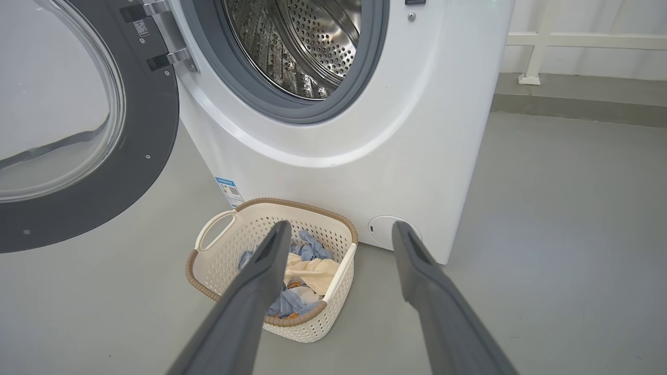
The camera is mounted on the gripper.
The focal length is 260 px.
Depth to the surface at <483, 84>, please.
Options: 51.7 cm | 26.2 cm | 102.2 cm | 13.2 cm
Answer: 26.2 cm
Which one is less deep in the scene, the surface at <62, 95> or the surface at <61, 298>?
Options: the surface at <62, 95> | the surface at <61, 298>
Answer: the surface at <62, 95>
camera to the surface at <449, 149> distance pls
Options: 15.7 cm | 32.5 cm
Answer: 32.5 cm
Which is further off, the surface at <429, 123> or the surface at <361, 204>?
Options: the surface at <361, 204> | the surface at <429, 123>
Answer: the surface at <361, 204>
